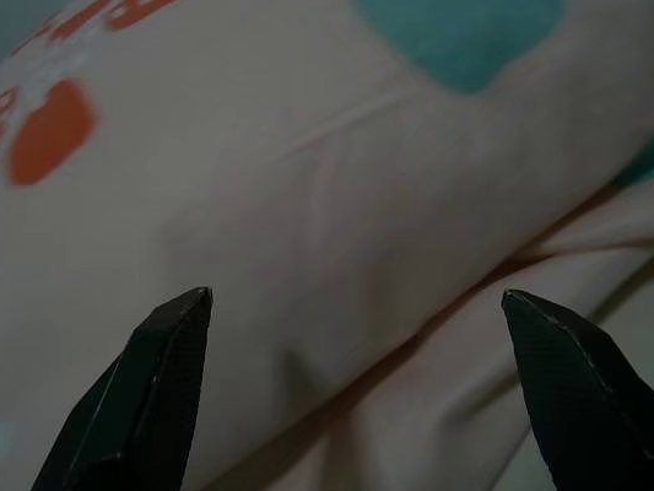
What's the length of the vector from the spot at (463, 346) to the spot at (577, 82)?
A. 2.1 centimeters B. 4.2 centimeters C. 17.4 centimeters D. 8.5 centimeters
D
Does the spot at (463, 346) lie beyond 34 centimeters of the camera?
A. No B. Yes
A
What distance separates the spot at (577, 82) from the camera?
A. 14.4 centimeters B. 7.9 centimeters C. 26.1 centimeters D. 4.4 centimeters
A
